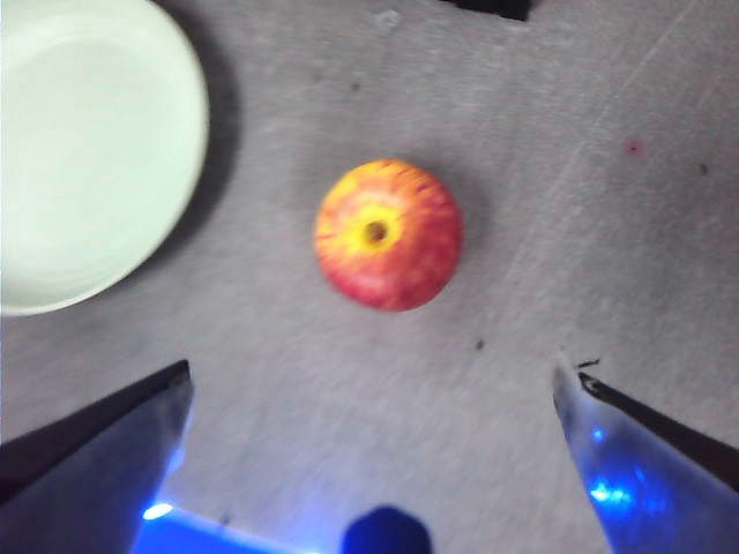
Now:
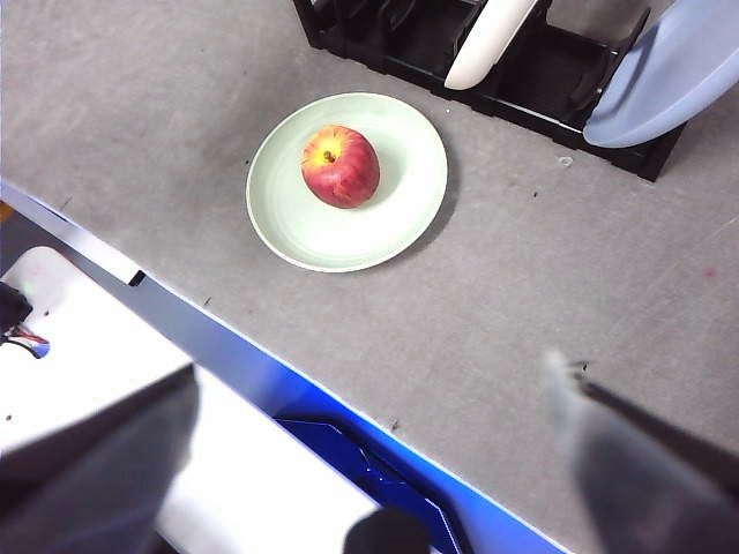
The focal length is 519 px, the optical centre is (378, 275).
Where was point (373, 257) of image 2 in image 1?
[128, 259]
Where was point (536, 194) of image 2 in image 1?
[356, 86]
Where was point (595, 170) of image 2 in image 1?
[435, 22]
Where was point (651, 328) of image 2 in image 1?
[566, 259]
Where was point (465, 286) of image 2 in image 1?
[282, 266]
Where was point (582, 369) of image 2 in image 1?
[479, 351]
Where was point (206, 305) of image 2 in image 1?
out of view
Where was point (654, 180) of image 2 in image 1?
[525, 17]
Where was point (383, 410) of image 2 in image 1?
[202, 501]
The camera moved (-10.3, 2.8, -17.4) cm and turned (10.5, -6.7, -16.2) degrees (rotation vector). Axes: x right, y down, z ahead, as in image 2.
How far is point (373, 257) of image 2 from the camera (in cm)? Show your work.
Same point in image 1: (128, 259)
Lens distortion: small
With the camera's turn undone = (128, 259) rotated by (-10.5, 6.7, 16.2) degrees = (199, 294)
Disparity in x = 199 − 373 = -174 px
Pixels from centre = 199 − 378 = -179 px
Depth = (focal length × move right − pixels from centre × move ahead) / disparity = (519 × (-10.3) − (-179) × (-17.4)) / (-174) = (-5345.7 − 3114.6) / (-174) = -8460.3 / (-174) = 48.6 cm
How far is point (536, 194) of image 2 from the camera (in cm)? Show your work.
Same point in image 1: (356, 86)
Lens distortion: small
With the camera's turn undone = (356, 86) rotated by (-10.5, 6.7, 16.2) degrees = (454, 196)
Disparity in x = 454 − 536 = -82 px
Pixels from centre = 454 − 378 = 76 px
Depth = (focal length × move right − pixels from centre × move ahead) / disparity = (519 × (-10.3) − 76 × (-17.4)) / (-82) = (-5345.7 − (-1322.4)) / (-82) = -4023.3 / (-82) = 49.1 cm
